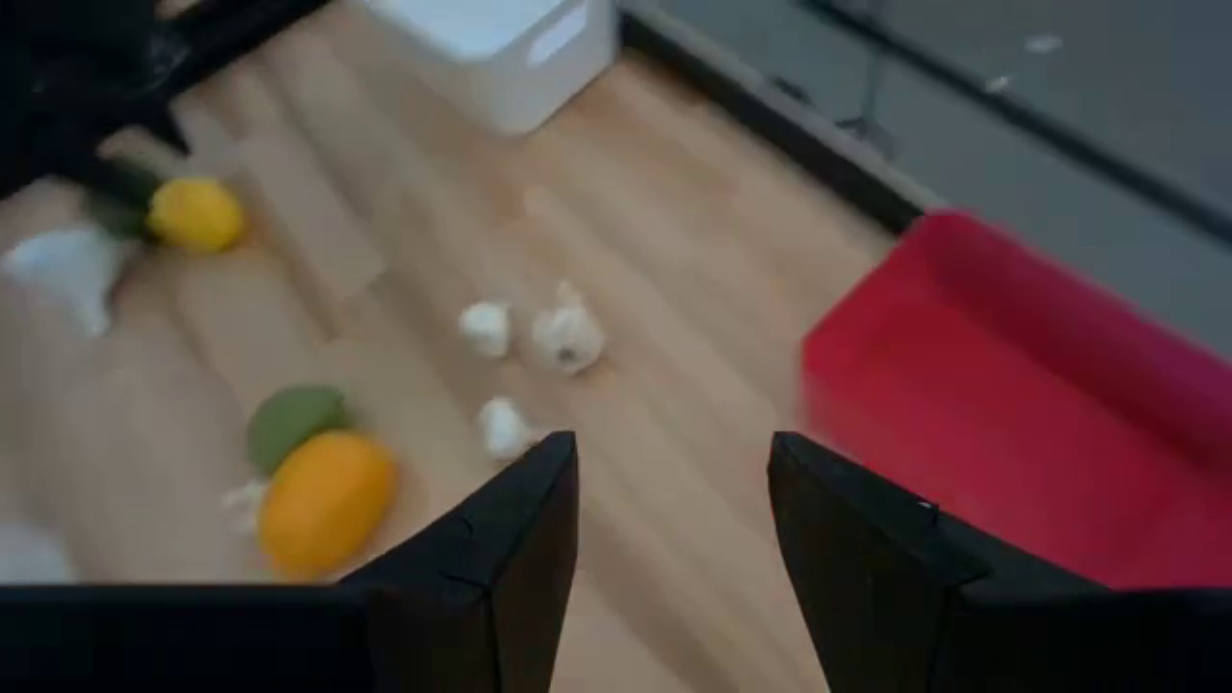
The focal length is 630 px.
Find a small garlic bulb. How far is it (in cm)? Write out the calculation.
Position in the image: (566, 335)
Edge pixels: (536, 349), (590, 315)
Apparent span = √((590 − 536)² + (349 − 315)²) = 64 px
Actual span ≈ 3.6 cm
Distance = focal length × actual span ÷ apparent span = 630 × 3.6 ÷ 64 = 35.4 cm
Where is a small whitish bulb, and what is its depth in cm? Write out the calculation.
Position in the image: (486, 328)
Edge pixels: (485, 303), (485, 357)
Apparent span = 357 − 303 = 54 px
Actual span ≈ 3.4 cm
Distance = focal length × actual span ÷ apparent span = 630 × 3.4 ÷ 54 = 39.7 cm
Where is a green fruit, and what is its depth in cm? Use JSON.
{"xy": [301, 412], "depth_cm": 35.3}
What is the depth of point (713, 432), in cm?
35.3
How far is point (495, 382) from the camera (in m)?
0.385
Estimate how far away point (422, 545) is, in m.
0.066
